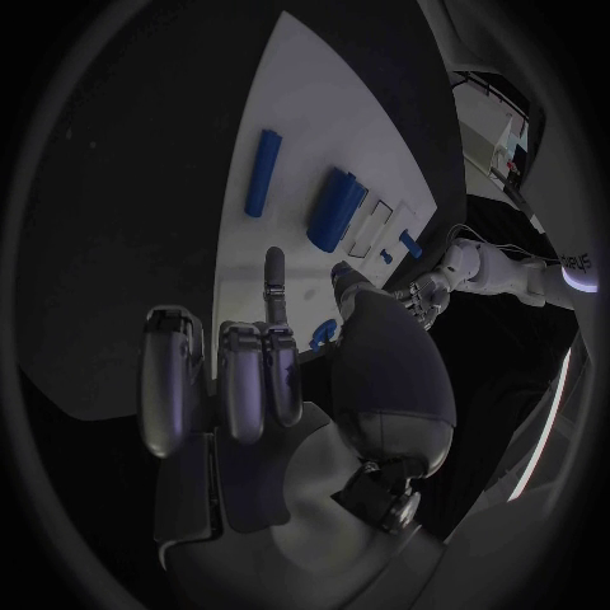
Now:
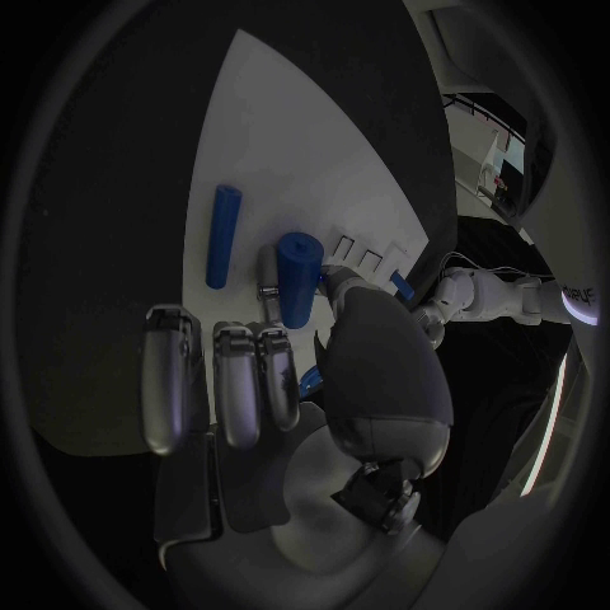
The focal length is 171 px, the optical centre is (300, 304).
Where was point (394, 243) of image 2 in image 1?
[404, 202]
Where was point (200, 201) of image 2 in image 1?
[248, 139]
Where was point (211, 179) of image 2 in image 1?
[259, 123]
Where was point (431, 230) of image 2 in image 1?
[439, 198]
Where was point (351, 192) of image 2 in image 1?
[367, 148]
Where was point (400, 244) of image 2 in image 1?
[410, 205]
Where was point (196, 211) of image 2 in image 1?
[245, 147]
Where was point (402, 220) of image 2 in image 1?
[411, 181]
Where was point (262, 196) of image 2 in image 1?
[297, 142]
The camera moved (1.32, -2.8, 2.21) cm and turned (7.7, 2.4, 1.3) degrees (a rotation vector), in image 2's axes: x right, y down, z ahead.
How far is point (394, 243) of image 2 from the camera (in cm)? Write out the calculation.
Same point in image 1: (404, 202)
Lens distortion: too large to triangulate
Depth by eye: about 21.1 cm
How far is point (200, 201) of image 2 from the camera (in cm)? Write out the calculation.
Same point in image 1: (248, 139)
Lens distortion: too large to triangulate
Depth by eye: about 7.3 cm
